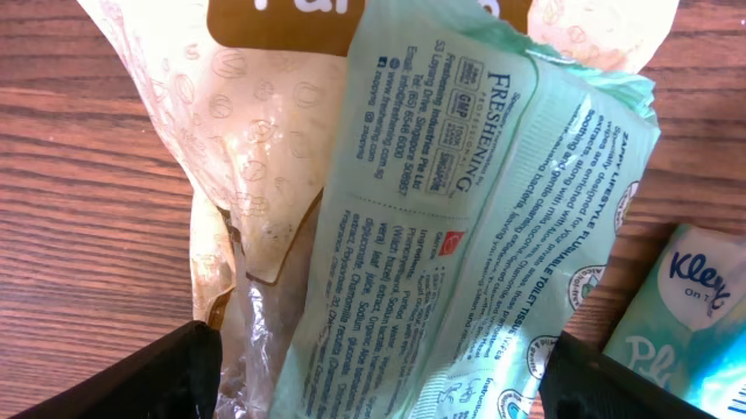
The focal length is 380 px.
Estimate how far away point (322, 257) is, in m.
0.077
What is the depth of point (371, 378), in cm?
8.2
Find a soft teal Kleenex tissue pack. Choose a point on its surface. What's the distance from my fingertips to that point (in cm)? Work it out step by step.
Where the fingertips would meet: pixel (370, 344), depth ≈ 9.5 cm
Soft teal Kleenex tissue pack: pixel (495, 137), depth ≈ 7.3 cm
Ahead = object depth - fingertip depth = 7.3 - 9.5 = -2.2 cm
Right of the fingertips ≈ 2.5 cm
Down from the fingertips ≈ -4.8 cm
Distance = sqrt(ahead^2 + right^2 + down^2) = sqrt((-2.2)^2 + 2.5^2 + (-4.8)^2) = 5.8 cm
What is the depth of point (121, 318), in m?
0.149
